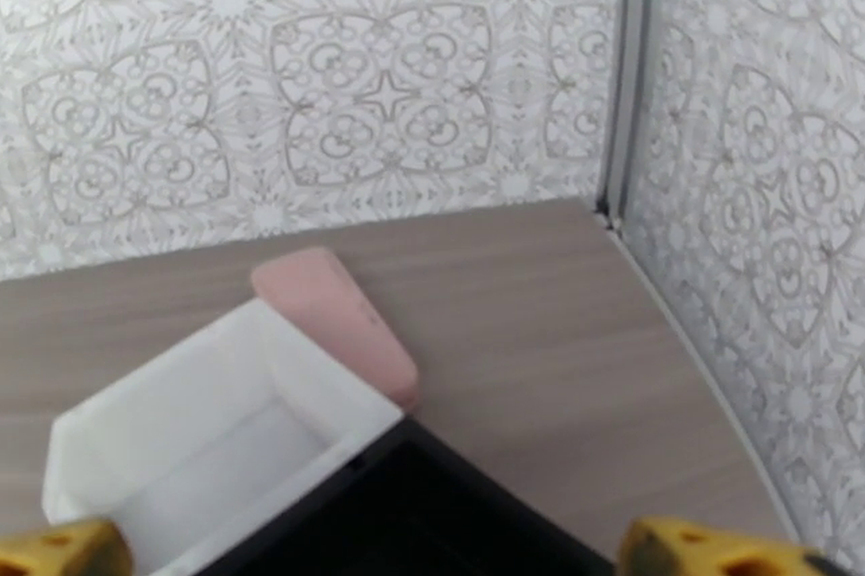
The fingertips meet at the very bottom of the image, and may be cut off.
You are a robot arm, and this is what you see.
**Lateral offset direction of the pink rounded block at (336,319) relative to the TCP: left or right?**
left

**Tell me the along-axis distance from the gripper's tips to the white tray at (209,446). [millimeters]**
189 millimeters

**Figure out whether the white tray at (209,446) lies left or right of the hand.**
left

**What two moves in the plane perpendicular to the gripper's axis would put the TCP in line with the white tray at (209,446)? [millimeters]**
left 108 millimeters; down 156 millimeters

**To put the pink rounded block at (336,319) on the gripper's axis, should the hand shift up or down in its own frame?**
down

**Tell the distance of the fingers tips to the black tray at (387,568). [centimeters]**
19.9 centimeters

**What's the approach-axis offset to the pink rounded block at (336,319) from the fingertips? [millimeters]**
267 millimeters

